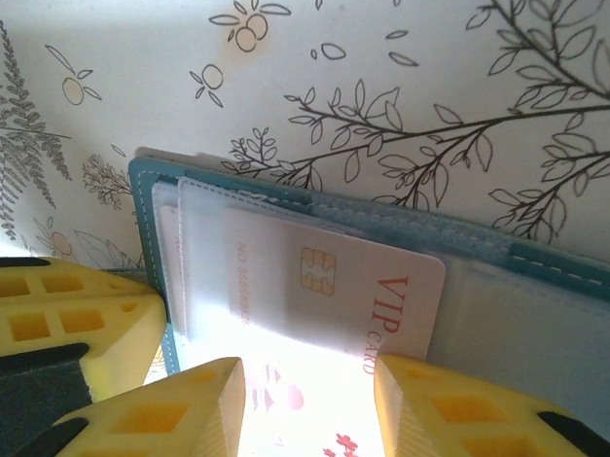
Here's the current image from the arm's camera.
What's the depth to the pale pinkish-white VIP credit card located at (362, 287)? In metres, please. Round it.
0.09
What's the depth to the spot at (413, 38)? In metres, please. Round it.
0.07
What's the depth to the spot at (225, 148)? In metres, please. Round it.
0.10
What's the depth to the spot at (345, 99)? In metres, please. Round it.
0.08
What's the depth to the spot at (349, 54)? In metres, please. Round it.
0.07
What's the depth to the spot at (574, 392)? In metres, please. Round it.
0.08
